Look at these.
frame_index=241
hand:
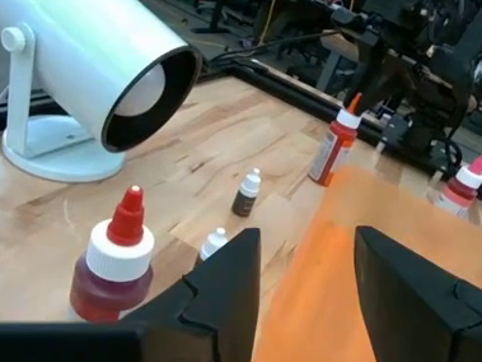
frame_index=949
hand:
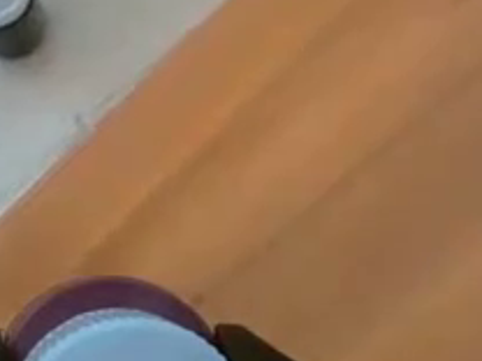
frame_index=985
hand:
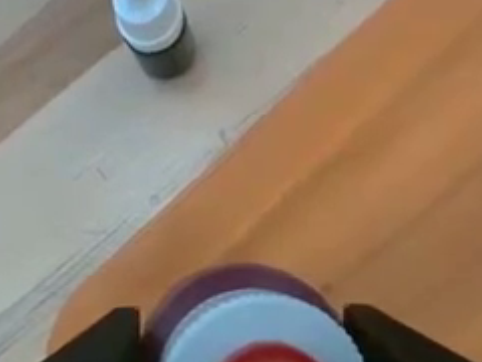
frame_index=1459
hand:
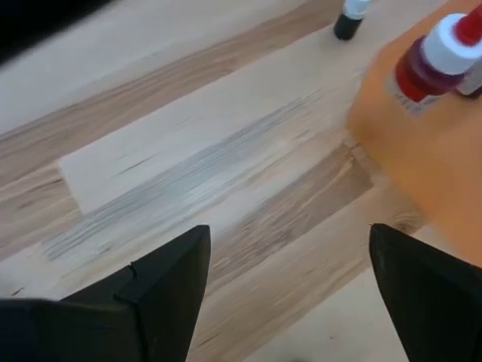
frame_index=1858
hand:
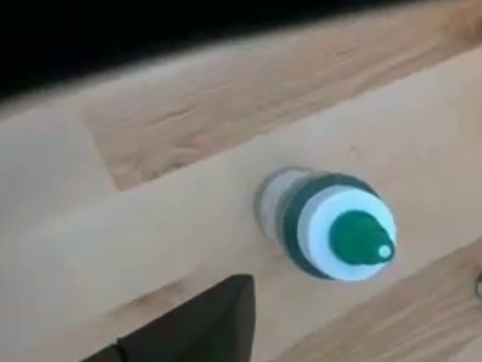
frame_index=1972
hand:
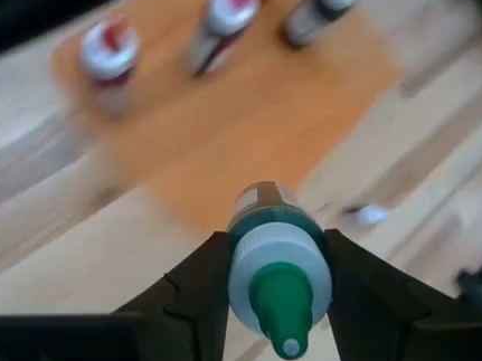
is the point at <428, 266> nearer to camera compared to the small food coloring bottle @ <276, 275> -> no
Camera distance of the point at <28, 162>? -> I'd estimate 28.1 centimeters.
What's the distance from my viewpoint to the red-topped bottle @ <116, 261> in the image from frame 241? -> 17.8 centimeters or so.
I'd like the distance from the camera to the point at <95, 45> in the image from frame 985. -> Close to 20.8 centimeters.
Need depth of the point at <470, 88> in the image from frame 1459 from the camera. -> Looks like 25.0 centimeters.
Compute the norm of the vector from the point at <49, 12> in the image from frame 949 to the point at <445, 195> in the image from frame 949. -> Roughly 11.1 centimeters.
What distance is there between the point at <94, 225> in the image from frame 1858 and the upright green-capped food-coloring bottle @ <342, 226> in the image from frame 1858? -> Estimated: 13.1 centimeters.
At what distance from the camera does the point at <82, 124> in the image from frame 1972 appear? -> It's roughly 29.9 centimeters from the lens.
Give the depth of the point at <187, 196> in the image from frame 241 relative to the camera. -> Depth: 40.6 centimeters.
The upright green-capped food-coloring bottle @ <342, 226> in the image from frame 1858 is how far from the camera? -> Roughly 15.2 centimeters.
